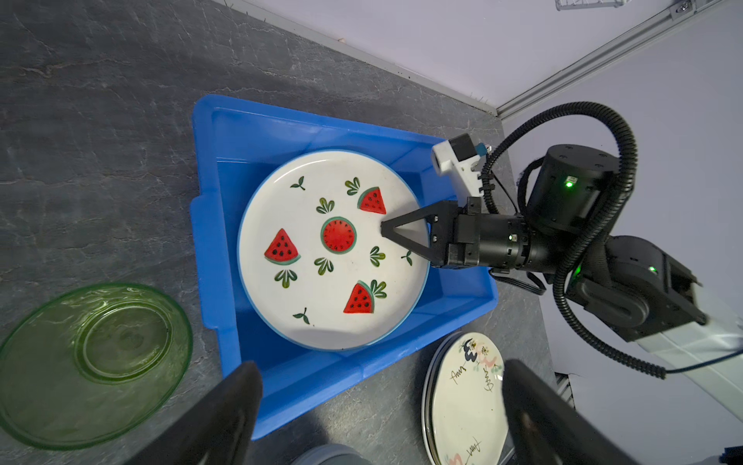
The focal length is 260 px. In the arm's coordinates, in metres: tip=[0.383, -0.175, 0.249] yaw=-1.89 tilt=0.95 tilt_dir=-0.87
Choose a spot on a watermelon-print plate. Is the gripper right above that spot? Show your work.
Watermelon-print plate: pixel (334, 283)
Where the gripper would land: (239, 338)
Gap right in the image ≈ 0.076 m
Gap up in the image ≈ 0.051 m
Image right, in the arm's axes = (cos(yaw), sin(yaw)) = (cos(-1.89), sin(-1.89)) = (-0.314, -0.949)
Image up, in the arm's axes = (-sin(yaw), cos(yaw)) = (0.949, -0.314)
Move = gap right × image right + gap up × image up = 0.076 × (-0.314, -0.949) + 0.051 × (0.949, -0.314) = (0.025, -0.088) m
New position = tip + move = (0.383, -0.175) + (0.025, -0.088) = (0.408, -0.263) m
Length of the move = √(0.025² + (-0.088)²) = 0.091 m
Lined up (within 0.02 m)? 0.091 ≥ 0.02, so no
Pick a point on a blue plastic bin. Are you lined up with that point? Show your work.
Blue plastic bin: pixel (249, 136)
Where the gripper would land: (239, 338)
Gap right in the image ≈ -0.029 m (measured parallel to the ground, though from here the point appears right of the landing spot)
Gap up in the image ≈ 0.179 m
Image right, in the arm's axes = (cos(yaw), sin(yaw)) = (cos(-1.89), sin(-1.89)) = (-0.314, -0.949)
Image up, in the arm's axes = (-sin(yaw), cos(yaw)) = (0.949, -0.314)
Move = gap right × image right + gap up × image up = -0.029 × (-0.314, -0.949) + 0.179 × (0.949, -0.314) = (0.179, -0.029) m
New position = tip + move = (0.383, -0.175) + (0.179, -0.029) = (0.562, -0.204) m
Length of the move = √(0.179² + (-0.029)²) = 0.181 m
Lined up (within 0.02 m)? 0.181 ≥ 0.02, so no
